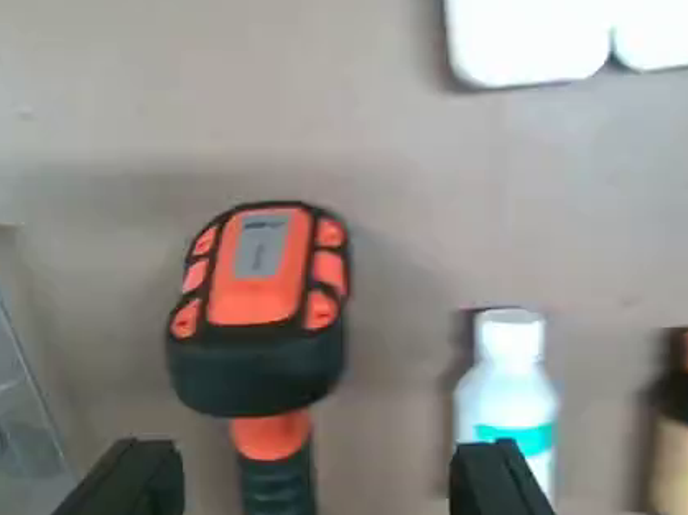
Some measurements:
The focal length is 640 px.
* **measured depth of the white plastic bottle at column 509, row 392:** 11 inches
